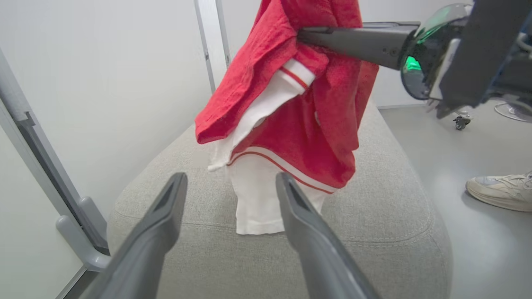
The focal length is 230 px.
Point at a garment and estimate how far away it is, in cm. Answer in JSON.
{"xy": [291, 116], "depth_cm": 23.2}
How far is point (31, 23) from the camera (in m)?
0.511
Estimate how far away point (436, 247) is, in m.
0.262
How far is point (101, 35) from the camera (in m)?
0.702
